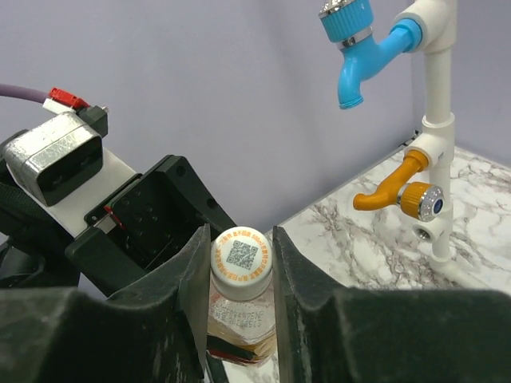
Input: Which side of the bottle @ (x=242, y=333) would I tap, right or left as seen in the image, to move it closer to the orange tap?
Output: left
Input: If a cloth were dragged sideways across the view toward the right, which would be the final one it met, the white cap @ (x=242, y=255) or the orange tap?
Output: the orange tap
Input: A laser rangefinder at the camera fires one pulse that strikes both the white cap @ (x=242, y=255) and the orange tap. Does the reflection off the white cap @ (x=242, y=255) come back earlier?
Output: yes
